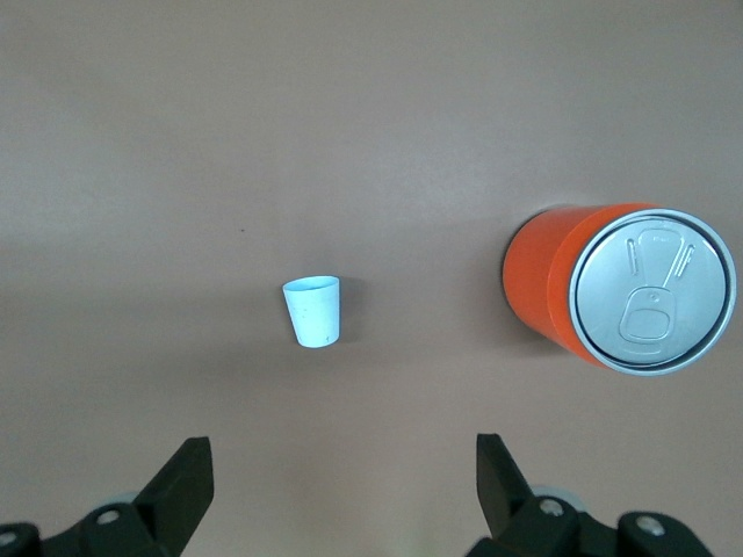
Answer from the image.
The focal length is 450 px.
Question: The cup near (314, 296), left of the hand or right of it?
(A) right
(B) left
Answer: B

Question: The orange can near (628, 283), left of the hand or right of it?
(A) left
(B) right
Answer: B

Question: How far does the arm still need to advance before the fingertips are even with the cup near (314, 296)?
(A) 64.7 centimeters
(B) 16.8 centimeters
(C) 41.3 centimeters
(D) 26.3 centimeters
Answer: C

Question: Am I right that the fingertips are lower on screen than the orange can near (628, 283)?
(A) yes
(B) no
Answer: A

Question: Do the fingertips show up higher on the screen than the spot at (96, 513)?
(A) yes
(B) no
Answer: A

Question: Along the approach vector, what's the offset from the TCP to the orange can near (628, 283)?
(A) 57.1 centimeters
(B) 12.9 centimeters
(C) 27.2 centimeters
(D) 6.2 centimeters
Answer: C

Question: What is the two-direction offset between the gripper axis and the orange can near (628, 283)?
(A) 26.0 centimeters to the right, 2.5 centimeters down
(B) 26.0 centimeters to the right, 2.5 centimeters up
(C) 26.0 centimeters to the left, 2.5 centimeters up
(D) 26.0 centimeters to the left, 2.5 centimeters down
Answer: B

